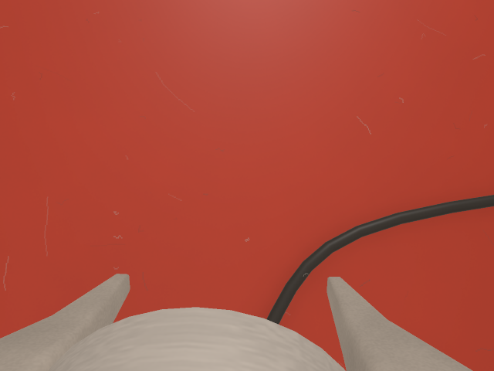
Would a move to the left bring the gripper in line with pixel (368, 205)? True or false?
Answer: false
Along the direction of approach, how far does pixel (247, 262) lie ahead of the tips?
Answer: about 0.024 m
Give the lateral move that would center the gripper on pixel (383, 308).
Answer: right by 0.061 m
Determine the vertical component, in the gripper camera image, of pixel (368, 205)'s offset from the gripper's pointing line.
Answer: up by 0.014 m
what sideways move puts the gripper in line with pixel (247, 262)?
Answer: right by 0.006 m
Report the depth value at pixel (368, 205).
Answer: about 0.174 m
